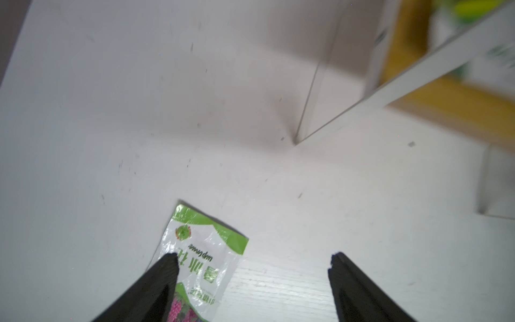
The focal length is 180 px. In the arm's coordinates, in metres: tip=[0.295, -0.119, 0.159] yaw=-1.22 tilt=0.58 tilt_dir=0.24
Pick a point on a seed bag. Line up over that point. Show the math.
Seed bag: at (204, 247)
Going straight down, the gripper lands at: (246, 210)
Gap right in the picture ≈ -0.054 m
Gap up in the picture ≈ -0.043 m
Picture right, in the arm's axes = (cos(yaw), sin(yaw)) = (cos(-1.22), sin(-1.22)) = (0.344, -0.939)
Picture up, in the arm's axes = (-sin(yaw), cos(yaw)) = (0.939, 0.344)
Move = gap right × picture right + gap up × picture up = -0.054 × (0.344, -0.939) + (-0.043) × (0.939, 0.344) = (-0.059, 0.036) m
Target = tip + move = (0.295, -0.119) + (-0.059, 0.036) = (0.236, -0.083) m
Distance to move = √((-0.059)² + 0.036²) = 0.069 m
Lined up before moving (within 0.02 m)? 0.069 ≥ 0.02, so no
